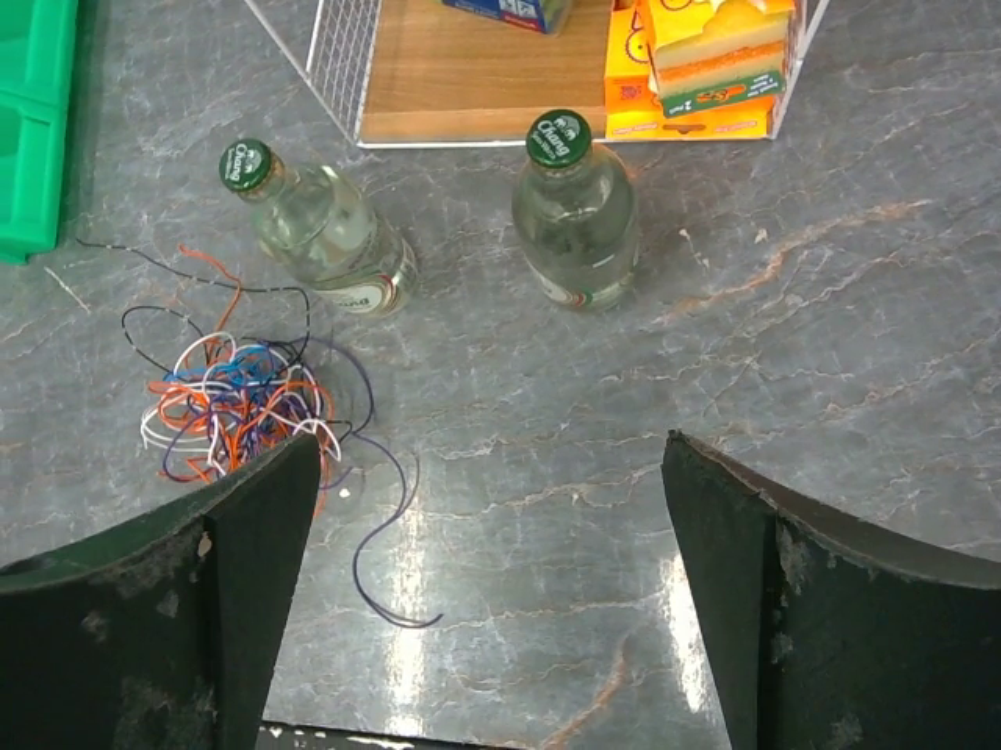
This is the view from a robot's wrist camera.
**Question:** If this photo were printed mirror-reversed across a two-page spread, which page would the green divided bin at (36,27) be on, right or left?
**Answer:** Right.

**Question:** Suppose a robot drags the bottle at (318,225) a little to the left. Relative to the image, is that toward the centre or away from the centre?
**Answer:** Away from the centre.

